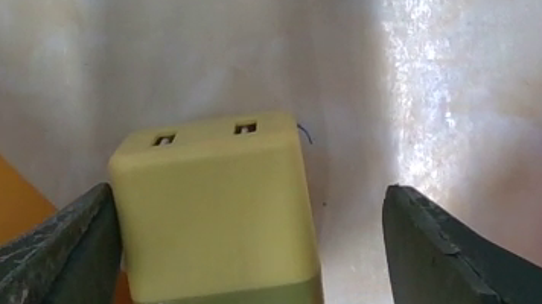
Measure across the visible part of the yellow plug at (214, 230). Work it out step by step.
Real span ≈ 4.0 cm
Edge pixels: (123, 245), (311, 216)
Span in pixels = sqrt((311 - 123)^2 + (245 - 216)^2) = 190 px
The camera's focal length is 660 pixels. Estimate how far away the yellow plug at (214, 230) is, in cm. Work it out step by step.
Depth = focal length * real span / span in pixels = 660 * 4.0 / 190 = 13.9 cm
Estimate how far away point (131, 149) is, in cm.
14.1
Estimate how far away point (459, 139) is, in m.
0.16
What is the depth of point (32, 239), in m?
0.11
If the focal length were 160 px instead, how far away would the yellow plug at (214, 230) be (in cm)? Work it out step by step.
Depth = focal length * real span / span in pixels = 160 * 4.0 / 190 = 3.4 cm
